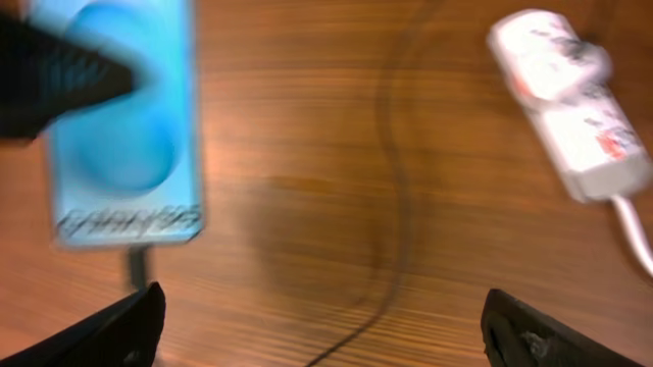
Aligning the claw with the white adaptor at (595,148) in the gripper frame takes 261 millimeters to the right and 30 millimeters down.
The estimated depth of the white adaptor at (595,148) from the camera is 316 millimeters.
